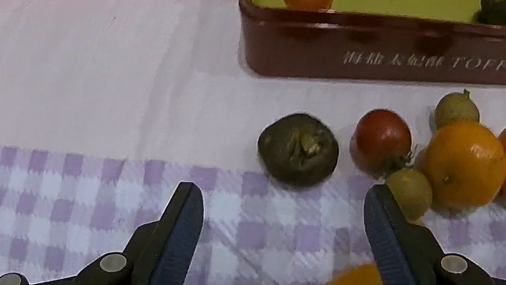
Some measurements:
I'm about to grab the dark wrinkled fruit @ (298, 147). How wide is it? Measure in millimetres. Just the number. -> 35
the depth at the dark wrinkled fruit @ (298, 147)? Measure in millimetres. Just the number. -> 162
